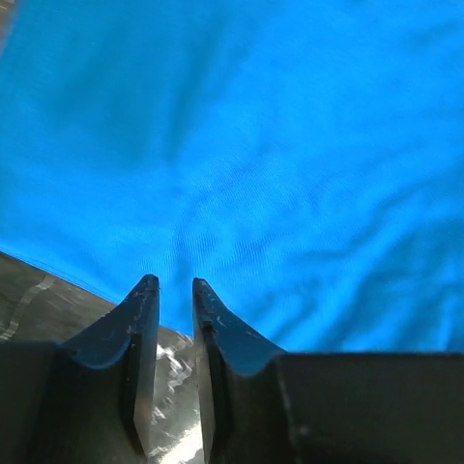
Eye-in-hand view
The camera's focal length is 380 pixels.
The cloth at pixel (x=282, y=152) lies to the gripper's right.
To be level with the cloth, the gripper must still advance 3 inches.
